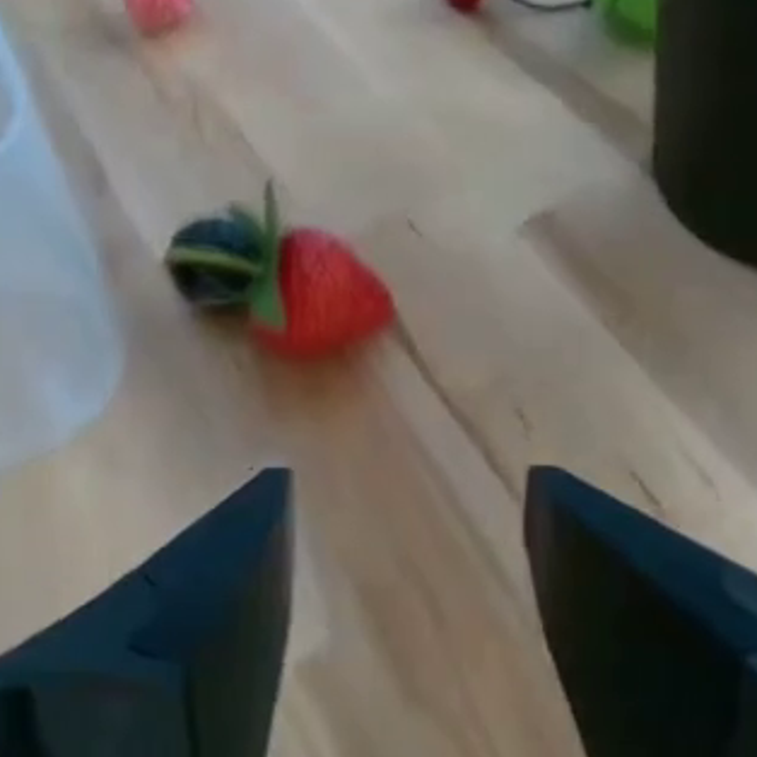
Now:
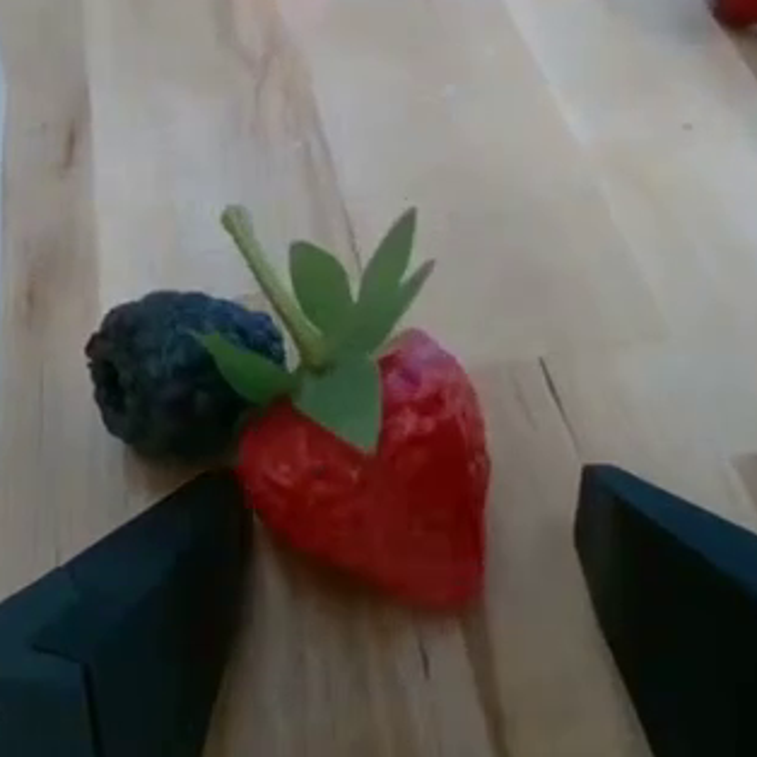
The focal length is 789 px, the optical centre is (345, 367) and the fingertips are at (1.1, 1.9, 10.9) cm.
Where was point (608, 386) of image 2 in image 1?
[439, 217]
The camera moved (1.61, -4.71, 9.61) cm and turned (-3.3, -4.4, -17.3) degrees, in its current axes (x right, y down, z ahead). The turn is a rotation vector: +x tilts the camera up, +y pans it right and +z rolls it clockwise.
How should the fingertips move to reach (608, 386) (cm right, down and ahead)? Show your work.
Match in image 1: (439, 217)
Lens distortion: small
Without the rotation = (439, 217) rotated by (3.3, 4.4, 17.3) degrees = (550, 213)
Parallax in y = 213 − 386 = -173 px
Pixels from centre = 213 − 367 = -154 px
Depth = (focal length × move down − pixels from centre × move ahead) / parallax = (789 × (-4.71) − (-154) × 9.61) / (-173) = (-3716.19 − (-1479.94)) / (-173) = -2236.25 / (-173) = 12.9 cm
Right of the camera = (x − centre x) × depth / focal length = (608 − 345) × 12.9 / 789 = 4.3 cm
Down from the camera = (y − centre y) × depth / focal length = (386 − 367) × 12.9 / 789 = 0.3 cm
Offset = (right, down, depth) − fingertips = (4.3, 0.3, 12.9) − (1.1, 1.9, 10.9) = (3.2, -1.6, 2.0) cm
Between the fingers? no
